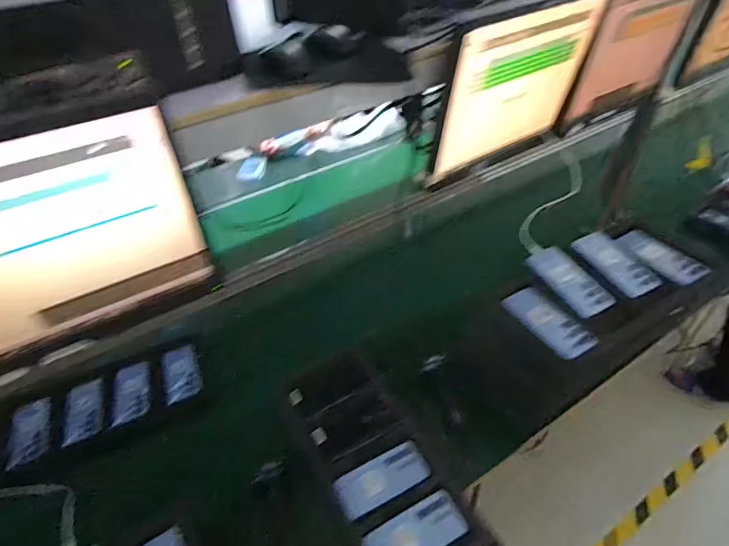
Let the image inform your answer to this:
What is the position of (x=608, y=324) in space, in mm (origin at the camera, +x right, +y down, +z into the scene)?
(480, 102, 849)

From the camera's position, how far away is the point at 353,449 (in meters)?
0.827

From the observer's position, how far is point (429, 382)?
91.8cm

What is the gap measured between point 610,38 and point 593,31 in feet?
0.245

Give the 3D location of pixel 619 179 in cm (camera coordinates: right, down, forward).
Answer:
(75.2, -27.6, 127.2)

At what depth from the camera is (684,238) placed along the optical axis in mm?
1316

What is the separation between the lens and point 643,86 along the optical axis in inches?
41.14

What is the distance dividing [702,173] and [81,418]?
1.767 metres

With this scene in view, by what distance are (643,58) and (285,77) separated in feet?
2.698

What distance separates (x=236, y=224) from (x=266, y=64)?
2.854ft

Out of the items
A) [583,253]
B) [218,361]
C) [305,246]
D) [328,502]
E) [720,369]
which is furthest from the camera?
[720,369]

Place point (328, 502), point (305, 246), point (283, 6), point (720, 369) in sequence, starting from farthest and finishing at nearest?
point (720, 369) → point (305, 246) → point (283, 6) → point (328, 502)

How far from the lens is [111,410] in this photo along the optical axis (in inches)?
36.71

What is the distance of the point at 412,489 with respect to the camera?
76.8cm

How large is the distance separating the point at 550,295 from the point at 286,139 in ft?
4.667

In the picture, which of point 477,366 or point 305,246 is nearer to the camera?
point 477,366

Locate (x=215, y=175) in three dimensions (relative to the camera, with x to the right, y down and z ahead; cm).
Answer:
(-74.2, -48.2, 201.3)

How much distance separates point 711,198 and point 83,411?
79.68 inches

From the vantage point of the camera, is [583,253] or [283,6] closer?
[283,6]

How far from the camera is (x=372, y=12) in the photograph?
0.928 meters

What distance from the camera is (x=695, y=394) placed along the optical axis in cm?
172.4

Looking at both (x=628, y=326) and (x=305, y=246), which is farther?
(x=305, y=246)

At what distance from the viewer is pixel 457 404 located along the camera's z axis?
0.896m
